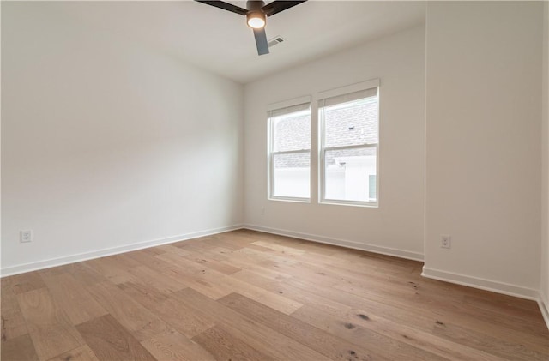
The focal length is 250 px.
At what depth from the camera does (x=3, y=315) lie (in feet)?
5.70

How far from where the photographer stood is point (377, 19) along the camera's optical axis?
2760 mm

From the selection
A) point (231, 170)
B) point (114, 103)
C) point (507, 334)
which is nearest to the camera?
point (507, 334)

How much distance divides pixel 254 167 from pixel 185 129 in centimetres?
138

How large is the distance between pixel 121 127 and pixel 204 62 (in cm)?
159

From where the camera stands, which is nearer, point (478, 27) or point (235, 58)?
point (478, 27)

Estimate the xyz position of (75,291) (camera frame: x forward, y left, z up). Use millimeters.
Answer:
(2094, 1673, -940)

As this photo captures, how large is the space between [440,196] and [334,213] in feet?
4.70

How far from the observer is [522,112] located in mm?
2004

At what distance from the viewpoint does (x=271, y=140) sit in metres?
4.43

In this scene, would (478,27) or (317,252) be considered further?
(317,252)

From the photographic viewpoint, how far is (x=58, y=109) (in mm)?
2734

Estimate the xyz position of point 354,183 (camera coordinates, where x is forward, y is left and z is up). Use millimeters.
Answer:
(3445, -1112, -48)

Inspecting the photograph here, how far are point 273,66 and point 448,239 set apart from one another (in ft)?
10.9

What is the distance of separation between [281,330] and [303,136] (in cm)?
301

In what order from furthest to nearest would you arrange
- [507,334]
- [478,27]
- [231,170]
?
[231,170] > [478,27] > [507,334]

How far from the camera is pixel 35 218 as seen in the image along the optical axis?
2.61 meters

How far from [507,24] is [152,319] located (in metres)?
3.57

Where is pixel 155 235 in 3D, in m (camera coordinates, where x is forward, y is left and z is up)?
(3.55, 1.70, -0.78)

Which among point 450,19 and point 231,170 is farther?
point 231,170

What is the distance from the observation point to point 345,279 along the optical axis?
2.34 metres

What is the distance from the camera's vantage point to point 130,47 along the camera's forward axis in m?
3.25

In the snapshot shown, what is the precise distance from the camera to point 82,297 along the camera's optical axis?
1988mm
